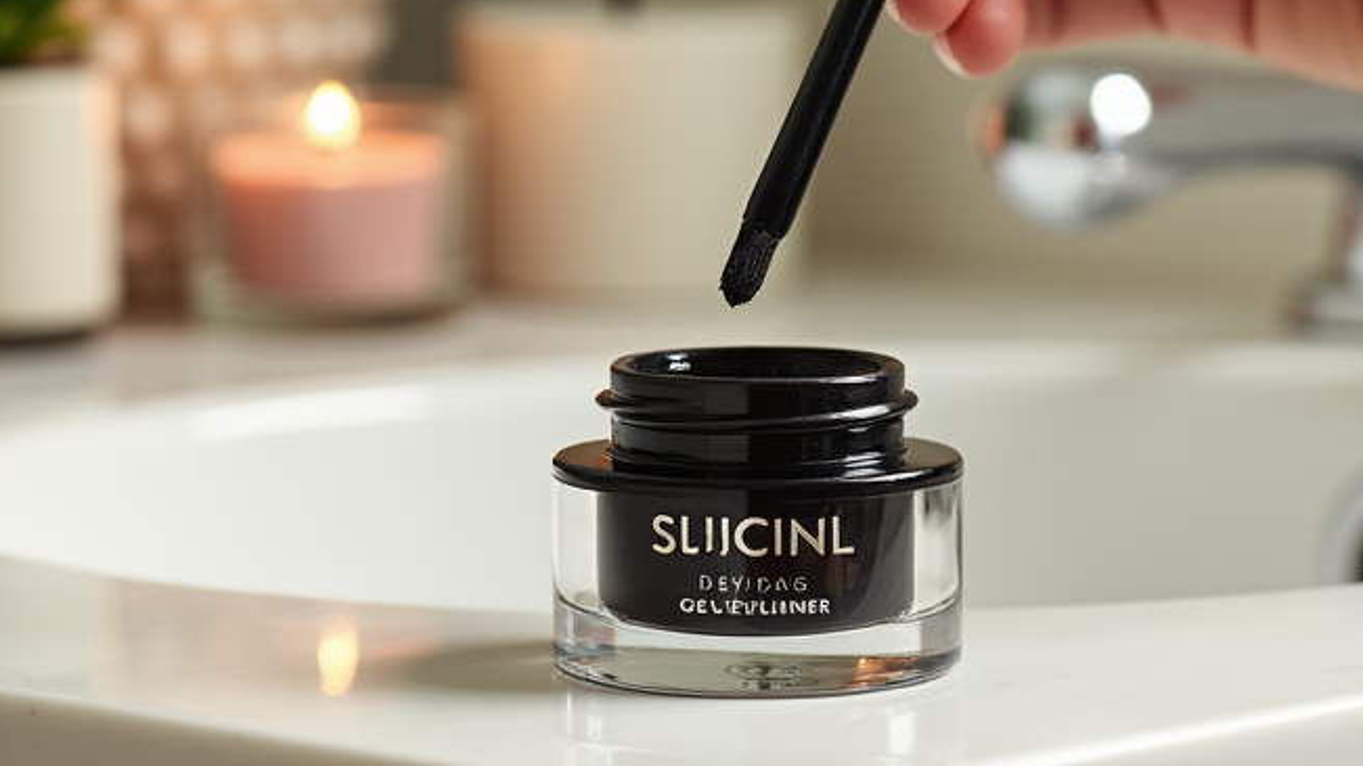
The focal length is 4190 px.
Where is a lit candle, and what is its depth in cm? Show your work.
Location: (331, 206)
Edges: (216, 187), (440, 224)
Apparent span = sqrt((440 - 216)^2 + (224 - 187)^2) = 227 px
Actual span ≈ 4.4 cm
Depth = focal length * actual span / apparent span = 4190 * 4.4 / 227 = 81.2 cm
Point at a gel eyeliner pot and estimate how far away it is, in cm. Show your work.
Location: (758, 528)
Edges: (557, 532), (955, 524)
Apparent span = sqrt((955 - 557)^2 + (532 - 524)^2) = 398 px
Actual span ≈ 5.0 cm
Depth = focal length * actual span / apparent span = 4190 * 5.0 / 398 = 52.6 cm
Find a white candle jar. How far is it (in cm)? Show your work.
Location: (624, 134)
Edges: (482, 220), (800, 28)
Apparent span = sqrt((800 - 482)^2 + (220 - 28)^2) = 371 px
Actual span ≈ 7.5 cm
Depth = focal length * actual span / apparent span = 4190 * 7.5 / 371 = 84.7 cm
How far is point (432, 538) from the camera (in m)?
0.725
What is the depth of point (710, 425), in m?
0.527
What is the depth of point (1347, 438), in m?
0.752
